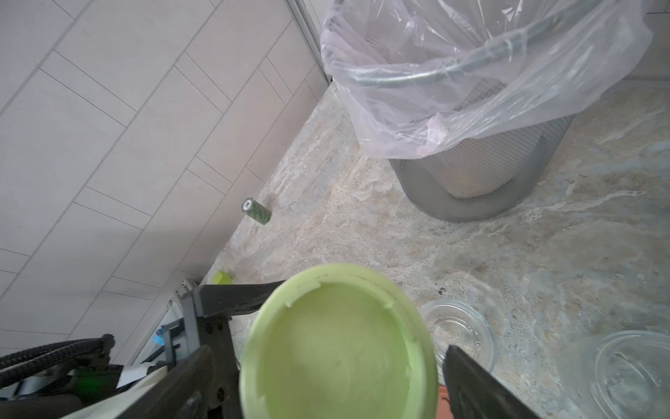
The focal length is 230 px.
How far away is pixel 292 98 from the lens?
2.377 ft

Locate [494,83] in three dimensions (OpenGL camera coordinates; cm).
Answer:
(11.6, 8.8, -16.0)

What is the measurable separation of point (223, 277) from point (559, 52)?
632 mm

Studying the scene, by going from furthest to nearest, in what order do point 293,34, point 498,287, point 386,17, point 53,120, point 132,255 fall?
point 293,34 > point 132,255 > point 53,120 > point 498,287 > point 386,17

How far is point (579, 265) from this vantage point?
29.6cm

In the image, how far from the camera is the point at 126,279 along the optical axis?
0.60 meters

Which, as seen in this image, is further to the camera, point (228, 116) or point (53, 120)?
point (228, 116)

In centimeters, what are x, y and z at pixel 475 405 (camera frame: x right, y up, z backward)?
(4.7, -5.2, -7.2)

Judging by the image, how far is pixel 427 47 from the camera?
308 mm

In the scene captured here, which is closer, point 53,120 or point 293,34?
point 53,120

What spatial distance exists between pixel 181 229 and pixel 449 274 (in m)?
0.66

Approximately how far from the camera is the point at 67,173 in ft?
1.53

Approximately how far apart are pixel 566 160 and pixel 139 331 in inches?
39.97

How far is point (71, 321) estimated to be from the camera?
554mm

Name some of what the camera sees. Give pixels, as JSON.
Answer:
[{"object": "pale green lid", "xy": [336, 348]}, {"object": "lined bin", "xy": [489, 162]}]

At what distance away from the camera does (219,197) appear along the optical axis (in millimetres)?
684

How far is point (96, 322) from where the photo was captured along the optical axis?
589mm

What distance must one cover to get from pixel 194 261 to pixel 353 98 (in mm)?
669
